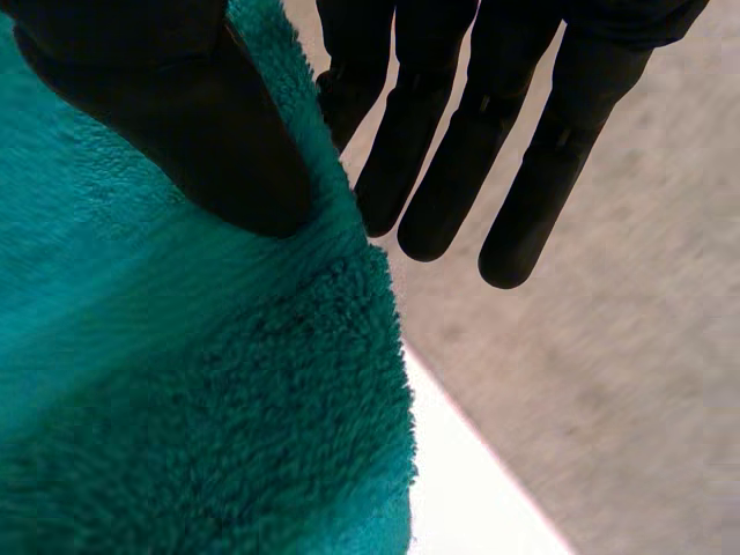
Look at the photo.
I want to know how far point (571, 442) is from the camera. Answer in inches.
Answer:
The camera sees point (571, 442) at a depth of 23.7 in.
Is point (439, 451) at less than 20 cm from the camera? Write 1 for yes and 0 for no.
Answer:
0
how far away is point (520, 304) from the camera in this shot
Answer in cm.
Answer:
Point (520, 304) lies at roughly 63.3 cm from the camera.
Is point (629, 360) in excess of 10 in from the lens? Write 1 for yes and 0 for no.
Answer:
1
